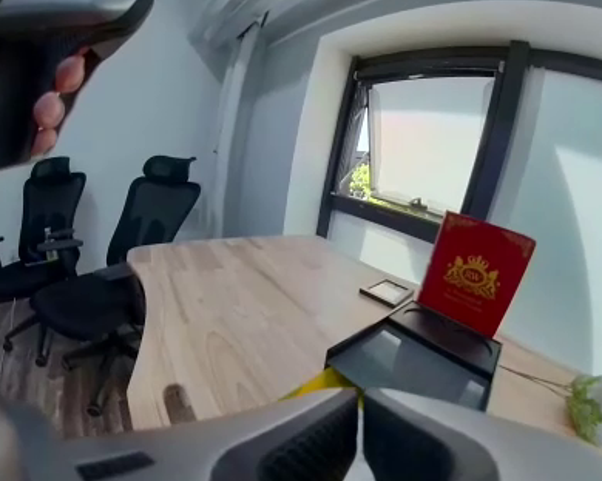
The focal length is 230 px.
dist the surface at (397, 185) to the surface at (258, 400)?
Around 137.8 cm, point to point.
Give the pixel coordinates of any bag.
This photo doesn't show any bag.
